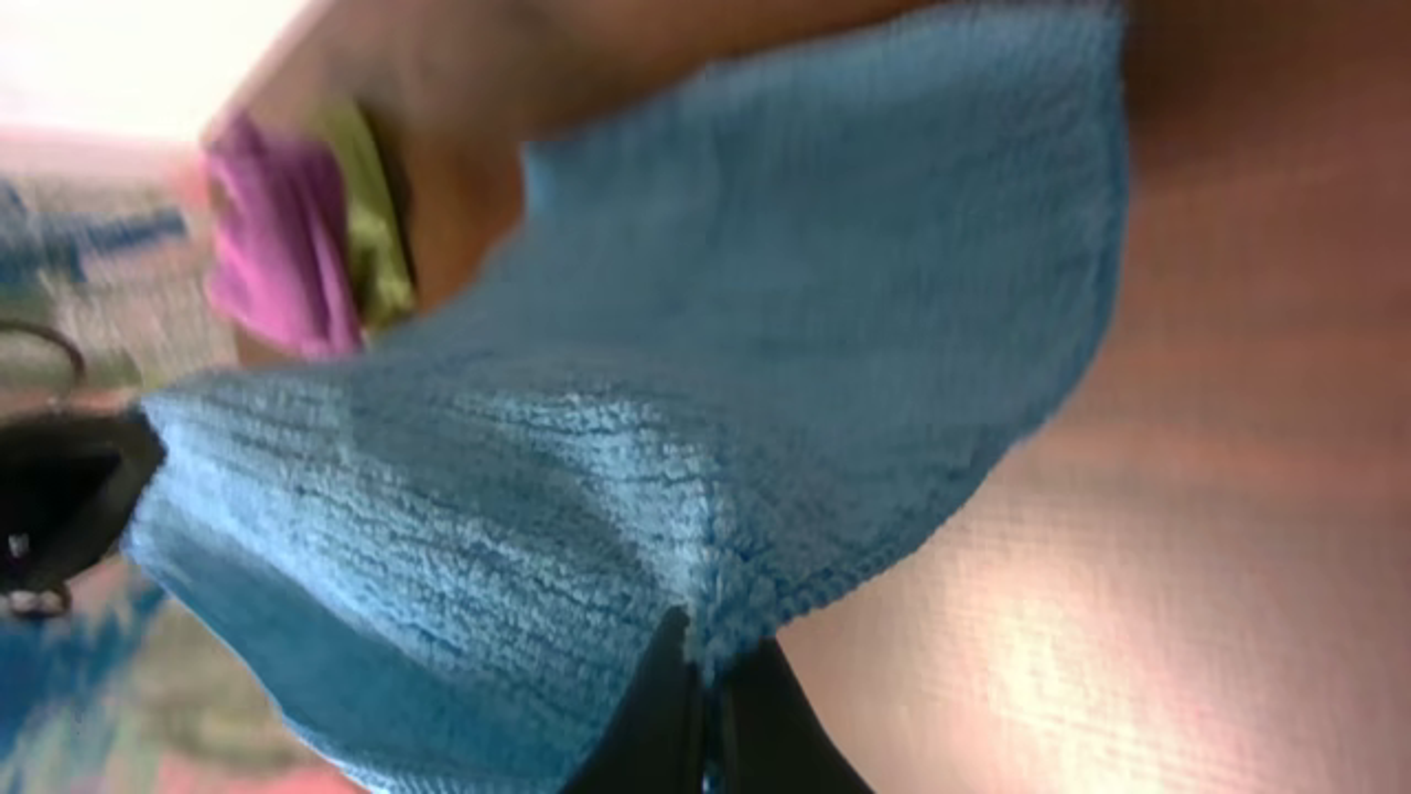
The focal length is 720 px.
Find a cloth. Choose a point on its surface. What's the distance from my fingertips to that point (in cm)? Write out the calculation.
Where the fingertips would meet: at (697, 656), depth ≈ 9.5 cm
Cloth: at (276, 287), depth ≈ 47.4 cm
Forward = object depth - fingertip depth = 47.4 - 9.5 = 37.9 cm
Right of the fingertips ≈ -28.1 cm
Down from the fingertips ≈ -10.6 cm
Total distance = √(forward² + right² + down²) = √(37.9² + (-28.1)² + (-10.6)²) = 48.4 cm
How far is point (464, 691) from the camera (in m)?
0.157
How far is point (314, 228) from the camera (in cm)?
46.9
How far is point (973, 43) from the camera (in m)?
0.217
